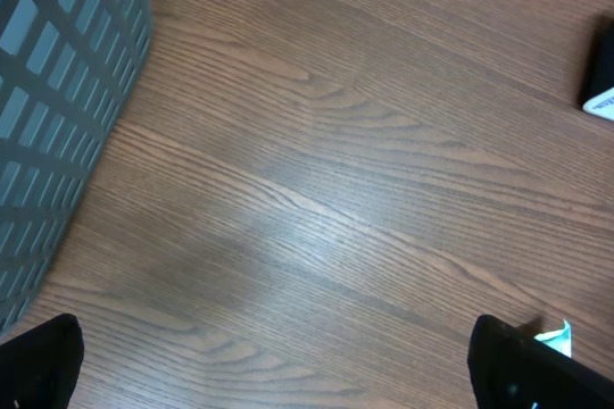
end effector lateral offset to the grey basket @ (24, 66): left by 12 cm
vertical TCP jog to the grey basket @ (24, 66) in wrist frame: up by 5 cm
